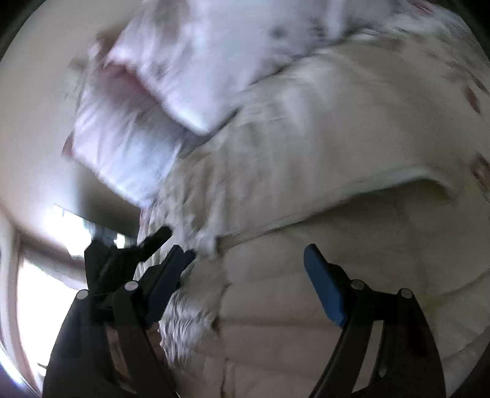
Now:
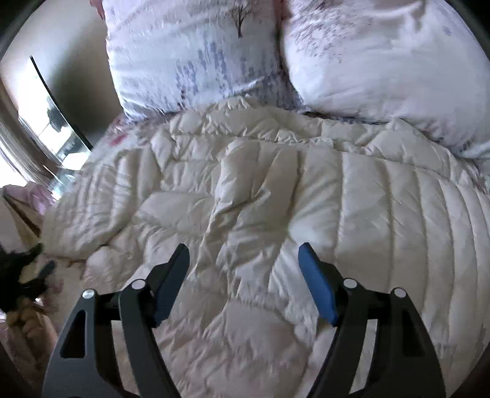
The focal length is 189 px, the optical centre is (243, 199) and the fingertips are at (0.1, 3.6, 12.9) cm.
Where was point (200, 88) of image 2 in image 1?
[161, 166]
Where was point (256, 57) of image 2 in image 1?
[167, 132]
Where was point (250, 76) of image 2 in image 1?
[174, 142]
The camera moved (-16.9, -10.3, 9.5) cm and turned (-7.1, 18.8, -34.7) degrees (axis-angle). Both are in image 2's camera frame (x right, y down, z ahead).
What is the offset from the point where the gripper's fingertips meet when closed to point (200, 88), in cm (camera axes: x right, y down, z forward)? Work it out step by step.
Same point in image 1: (161, 166)
Lens distortion: large, but it mostly cancels out here
Corrected for the turn = (161, 166) rotated by (7.1, -18.8, 34.7) degrees = (123, 59)
Shift in x = 123 − 200 = -77 px
Pixels from centre = 123 − 243 = -120 px
Depth = (focal length × move right − pixels from centre × move ahead) / shift = (189 × (-16.9) − (-120) × 9.5) / (-77) = (-3194.1 − (-1140)) / (-77) = -2054.1 / (-77) = 26.7 cm
Right of the camera ≈ -7.2 cm
Down from the camera ≈ -18.5 cm
From the fingertips = (right, down, depth) − fingertips = (-7.2, -18.5, 26.7) − (0.1, 3.6, 12.9) = (-7.3, -22.1, 13.8) cm
Would the fingertips close on that exact spot? no
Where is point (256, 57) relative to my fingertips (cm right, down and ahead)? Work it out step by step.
Same point in image 1: (167, 132)
Lens distortion: too large to triangulate
Depth by eye ≈ 21.2 cm
Right of the camera ≈ 1.8 cm
Down from the camera ≈ -20.3 cm
From the fingertips = (right, down, depth) − fingertips = (1.8, -20.3, 21.2) − (0.1, 3.6, 12.9) = (1.7, -23.9, 8.3) cm
Would the fingertips close on that exact spot? no
